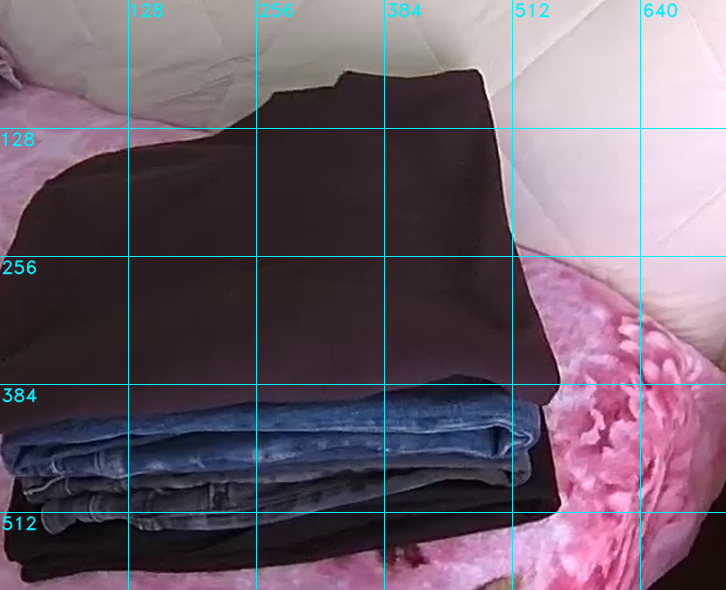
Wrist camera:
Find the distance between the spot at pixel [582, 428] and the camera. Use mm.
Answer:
about 511 millimetres
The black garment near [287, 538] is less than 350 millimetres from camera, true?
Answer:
no
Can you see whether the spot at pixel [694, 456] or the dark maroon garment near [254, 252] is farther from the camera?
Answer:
the spot at pixel [694, 456]
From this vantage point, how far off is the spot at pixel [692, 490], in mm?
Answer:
about 659 millimetres
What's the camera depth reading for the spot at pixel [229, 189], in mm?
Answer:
about 512 millimetres
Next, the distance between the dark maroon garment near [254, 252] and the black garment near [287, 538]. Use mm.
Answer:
about 168 millimetres
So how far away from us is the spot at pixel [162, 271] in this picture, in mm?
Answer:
about 471 millimetres
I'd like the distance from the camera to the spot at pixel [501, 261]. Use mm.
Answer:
about 472 millimetres
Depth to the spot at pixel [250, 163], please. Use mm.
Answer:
about 527 millimetres
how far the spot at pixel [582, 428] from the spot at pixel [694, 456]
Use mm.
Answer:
about 174 millimetres
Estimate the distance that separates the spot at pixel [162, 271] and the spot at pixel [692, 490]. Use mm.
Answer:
about 479 millimetres
